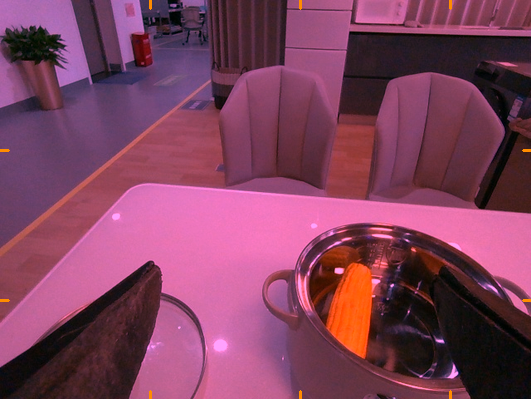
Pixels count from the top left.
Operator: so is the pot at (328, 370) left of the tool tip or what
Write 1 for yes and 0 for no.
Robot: 0
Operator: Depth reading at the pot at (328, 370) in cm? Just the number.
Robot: 33.4
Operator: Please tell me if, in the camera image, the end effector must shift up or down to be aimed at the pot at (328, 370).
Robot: down
